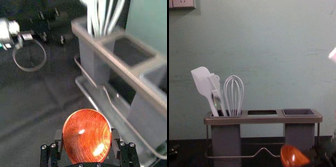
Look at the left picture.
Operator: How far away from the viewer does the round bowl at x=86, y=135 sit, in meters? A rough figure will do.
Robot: 0.16
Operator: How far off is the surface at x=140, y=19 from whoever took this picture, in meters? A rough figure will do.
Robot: 0.82
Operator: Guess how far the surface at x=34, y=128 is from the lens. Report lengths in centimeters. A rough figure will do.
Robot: 30
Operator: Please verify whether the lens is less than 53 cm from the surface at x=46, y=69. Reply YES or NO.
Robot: YES
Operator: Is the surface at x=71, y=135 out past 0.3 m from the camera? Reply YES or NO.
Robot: NO
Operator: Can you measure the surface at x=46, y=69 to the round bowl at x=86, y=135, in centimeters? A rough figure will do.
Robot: 30
